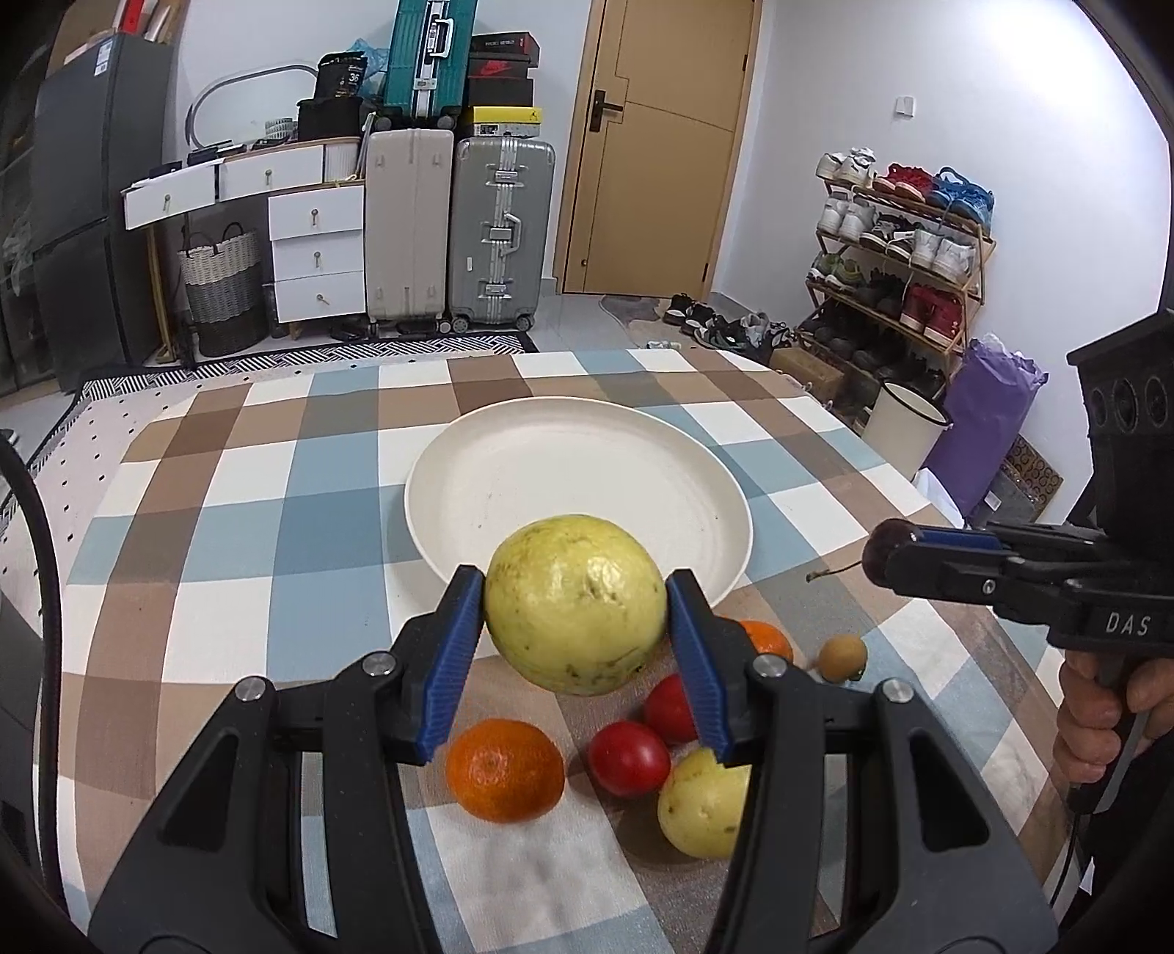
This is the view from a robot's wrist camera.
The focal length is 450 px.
Q: For a two-finger grasp, how wide is the yellow-green guava (millimetres)? Format: JSON
A: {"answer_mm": 45}
Q: Which one is closer up, the yellow-green guava or the plum? Format: JSON
A: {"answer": "yellow-green guava"}
Q: As seen in the photo, which lies farther from the camera: the checked counter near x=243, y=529 or the plate? Format: JSON
A: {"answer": "plate"}
